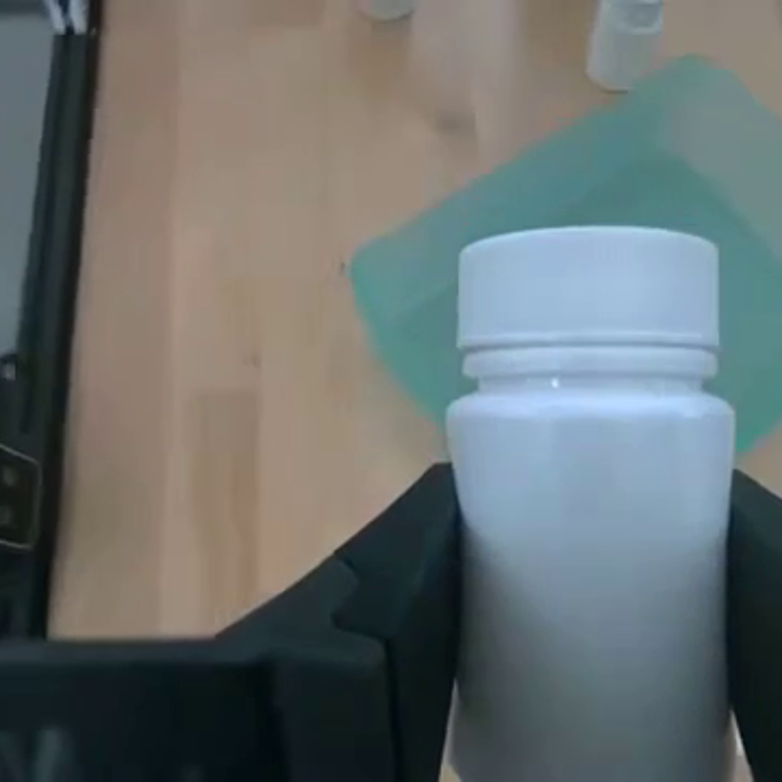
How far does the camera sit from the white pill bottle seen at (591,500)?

The white pill bottle seen at (591,500) sits about 8.1 cm away.

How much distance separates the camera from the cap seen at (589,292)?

About 8.4 cm.

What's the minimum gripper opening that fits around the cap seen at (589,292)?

My estimate is 1.4 cm.

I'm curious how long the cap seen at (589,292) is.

3.3 cm end to end.

